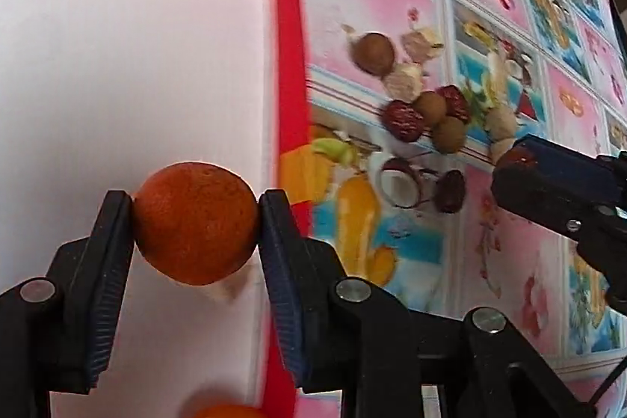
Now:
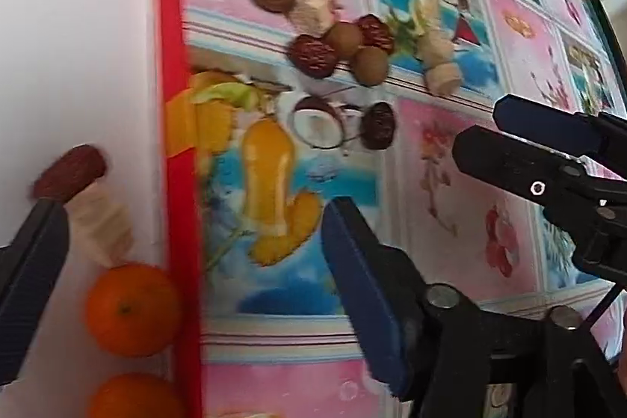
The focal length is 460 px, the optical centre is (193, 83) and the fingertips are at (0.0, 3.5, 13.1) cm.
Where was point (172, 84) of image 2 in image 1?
[292, 136]
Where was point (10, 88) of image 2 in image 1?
[135, 120]
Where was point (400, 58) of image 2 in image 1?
[473, 129]
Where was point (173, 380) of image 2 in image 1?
[266, 410]
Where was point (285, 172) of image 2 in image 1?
[369, 227]
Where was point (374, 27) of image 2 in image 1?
[455, 98]
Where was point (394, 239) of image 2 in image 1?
[450, 296]
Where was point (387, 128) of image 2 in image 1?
[457, 195]
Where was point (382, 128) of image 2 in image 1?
[452, 194]
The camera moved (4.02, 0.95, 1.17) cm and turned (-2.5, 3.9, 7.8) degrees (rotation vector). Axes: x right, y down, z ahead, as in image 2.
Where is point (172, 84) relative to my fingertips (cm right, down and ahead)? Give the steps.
Match in image 1: (292, 136)
Lens distortion: small
Without the rotation = (292, 136) rotated by (2.5, -3.9, -7.8) degrees = (264, 104)
Disparity in x = 264 - 172 = 92 px
Pixels from centre = 264 - 193 = 71 px
Depth = (focal length * move right - pixels from centre * move ahead) / disparity = (460 * 4.02 - 71 * 1.17) / 92 = (1849.2 - 83.07) / 92 = 1766.13 / 92 = 19.2 cm
Right of the camera = (x - centre x) * depth / focal length = (172 - 193) * 19.2 / 460 = -0.9 cm
Down from the camera = (y - centre y) * depth / focal length = (84 - 83) * 19.2 / 460 = 0.0 cm
Offset = (right, down, depth) - fingertips = (-0.9, 0.0, 19.2) - (0.0, 3.5, 13.1) = (-0.9, -3.5, 6.1) cm
Between the fingers? no
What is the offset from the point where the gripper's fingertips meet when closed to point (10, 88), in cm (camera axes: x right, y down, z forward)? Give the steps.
Match in image 1: (135, 120)
Lens distortion: too large to triangulate
Estimated depth: about 17.9 cm
Right of the camera: about -7.6 cm
Down from the camera: about 0.2 cm
Offset = (right, down, depth) - fingertips = (-7.6, 0.2, 17.9) - (0.0, 3.5, 13.1) = (-7.6, -3.3, 4.8) cm
Between the fingers? no
